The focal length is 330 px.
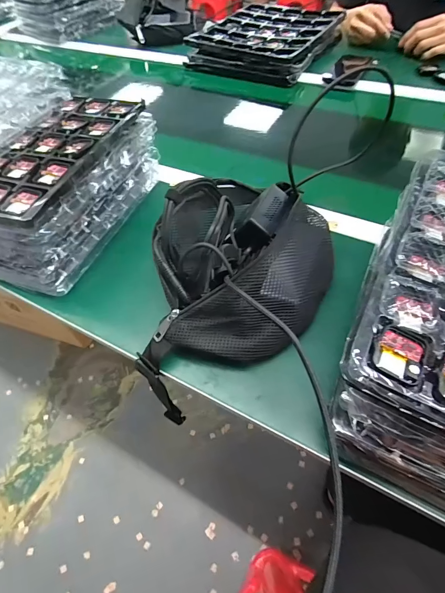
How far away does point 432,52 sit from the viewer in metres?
0.762

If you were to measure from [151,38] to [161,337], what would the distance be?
3.207 ft

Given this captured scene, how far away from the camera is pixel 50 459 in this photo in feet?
3.343

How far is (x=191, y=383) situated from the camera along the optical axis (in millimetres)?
381

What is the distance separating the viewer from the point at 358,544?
37.5 centimetres

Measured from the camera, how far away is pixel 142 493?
0.949 metres

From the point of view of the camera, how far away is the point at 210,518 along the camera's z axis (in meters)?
0.909

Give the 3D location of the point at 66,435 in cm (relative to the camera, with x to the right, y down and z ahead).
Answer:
(-50.5, 45.0, 105.8)

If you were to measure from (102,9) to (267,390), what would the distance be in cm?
133.2

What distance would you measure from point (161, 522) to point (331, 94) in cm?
118.5

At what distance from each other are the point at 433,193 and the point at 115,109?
1.501 ft

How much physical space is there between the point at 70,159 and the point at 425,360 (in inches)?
18.01

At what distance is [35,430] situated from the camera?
107.1 cm

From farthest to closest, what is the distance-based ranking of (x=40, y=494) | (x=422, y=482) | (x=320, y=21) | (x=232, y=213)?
1. (x=40, y=494)
2. (x=320, y=21)
3. (x=232, y=213)
4. (x=422, y=482)

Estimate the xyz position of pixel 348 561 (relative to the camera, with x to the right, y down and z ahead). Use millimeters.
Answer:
(145, 305, 376)

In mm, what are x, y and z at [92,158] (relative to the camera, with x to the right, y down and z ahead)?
(-172, -184, 433)

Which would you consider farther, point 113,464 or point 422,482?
point 113,464

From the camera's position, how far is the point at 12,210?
0.386 metres

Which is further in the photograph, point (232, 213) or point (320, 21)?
point (320, 21)

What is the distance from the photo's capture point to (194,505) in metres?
0.928

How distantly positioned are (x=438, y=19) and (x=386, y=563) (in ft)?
3.389

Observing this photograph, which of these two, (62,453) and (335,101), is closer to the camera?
(335,101)

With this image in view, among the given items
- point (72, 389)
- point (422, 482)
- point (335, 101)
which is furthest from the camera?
point (72, 389)
